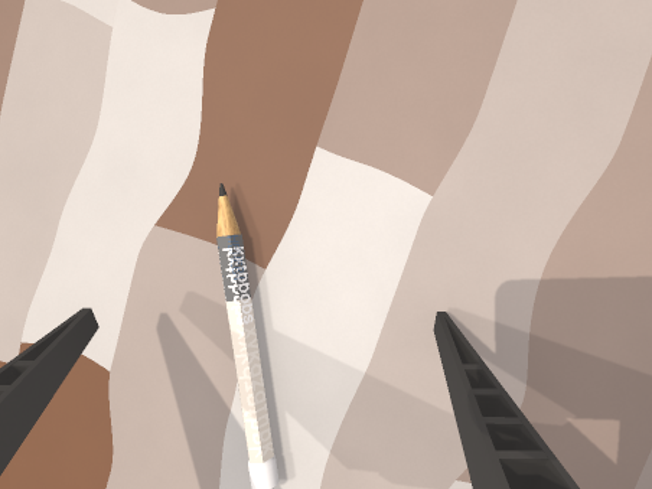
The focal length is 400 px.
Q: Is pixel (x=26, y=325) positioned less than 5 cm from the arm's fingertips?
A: No.
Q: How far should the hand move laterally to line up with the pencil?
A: From here, 0.8 cm left.
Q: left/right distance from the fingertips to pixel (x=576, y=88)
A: Around 9.0 cm right.
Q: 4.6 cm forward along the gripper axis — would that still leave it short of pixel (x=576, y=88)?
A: No.
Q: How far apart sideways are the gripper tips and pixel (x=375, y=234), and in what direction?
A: Estimate: 3.4 cm right.
